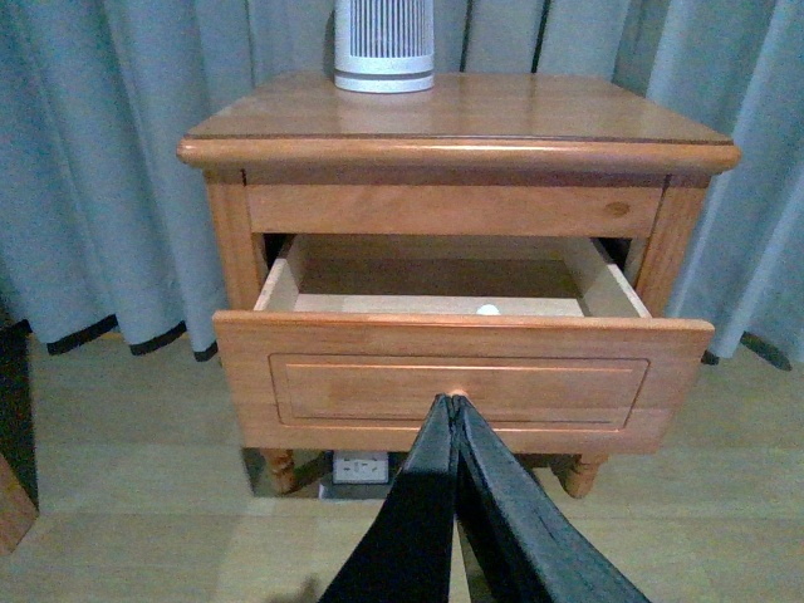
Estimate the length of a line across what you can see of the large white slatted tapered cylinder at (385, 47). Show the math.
Physical span ≈ 12.1 cm
Opposite edges: (333, 47), (434, 47)
Apparent span = 434 - 333 = 101 px
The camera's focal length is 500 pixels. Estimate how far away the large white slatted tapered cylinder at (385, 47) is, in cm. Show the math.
Depth = focal length × physical span / apparent span = 500 × 12.1 / 101 = 59.9 cm
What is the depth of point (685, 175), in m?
0.427
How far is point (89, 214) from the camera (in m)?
0.772
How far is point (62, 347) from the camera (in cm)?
95.2
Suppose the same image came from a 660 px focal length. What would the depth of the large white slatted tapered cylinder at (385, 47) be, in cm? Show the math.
Depth = focal length × physical span / apparent span = 660 × 12.1 / 101 = 79.1 cm
